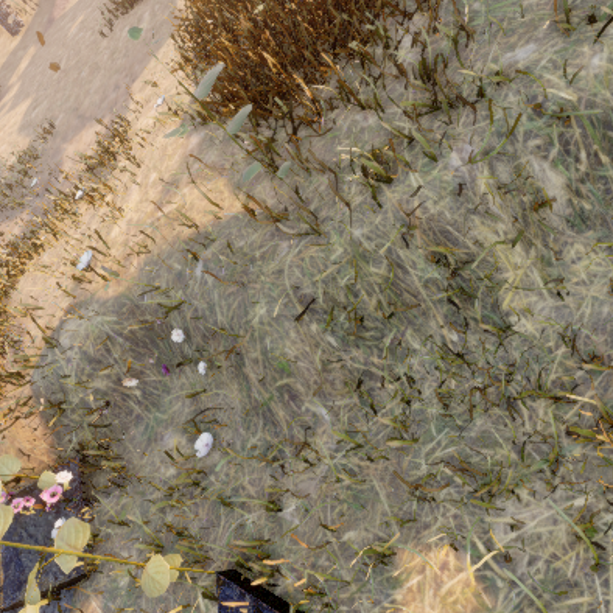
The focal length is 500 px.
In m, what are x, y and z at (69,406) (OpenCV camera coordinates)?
(-2.64, 1.13, 5.85)

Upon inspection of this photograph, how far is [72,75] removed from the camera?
1375 centimetres

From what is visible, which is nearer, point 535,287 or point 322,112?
point 535,287

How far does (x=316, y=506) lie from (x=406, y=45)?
4.03 metres

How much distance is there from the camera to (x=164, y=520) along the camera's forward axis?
496 centimetres

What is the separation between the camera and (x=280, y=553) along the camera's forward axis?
3.96 m

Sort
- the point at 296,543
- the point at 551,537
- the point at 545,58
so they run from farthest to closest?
the point at 296,543 > the point at 545,58 > the point at 551,537

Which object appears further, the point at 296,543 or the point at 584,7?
the point at 296,543

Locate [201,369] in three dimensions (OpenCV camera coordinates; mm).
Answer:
(-932, 573, 4601)

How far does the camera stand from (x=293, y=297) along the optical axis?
3850mm

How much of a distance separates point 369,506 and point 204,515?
177 cm

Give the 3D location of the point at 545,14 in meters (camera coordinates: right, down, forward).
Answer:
(1.73, -2.11, 3.48)

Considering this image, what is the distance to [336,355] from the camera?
398 cm

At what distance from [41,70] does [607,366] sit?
19117 mm

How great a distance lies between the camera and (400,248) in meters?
3.58

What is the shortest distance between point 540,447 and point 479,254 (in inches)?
54.1

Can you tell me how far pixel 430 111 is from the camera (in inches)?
143

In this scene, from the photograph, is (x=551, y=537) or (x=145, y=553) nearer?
(x=551, y=537)

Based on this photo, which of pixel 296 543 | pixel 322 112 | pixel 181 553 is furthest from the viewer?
pixel 322 112

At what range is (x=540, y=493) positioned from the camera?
299cm

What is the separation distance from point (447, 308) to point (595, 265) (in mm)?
1085

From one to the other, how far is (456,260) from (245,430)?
8.56ft

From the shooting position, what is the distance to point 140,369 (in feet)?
19.1
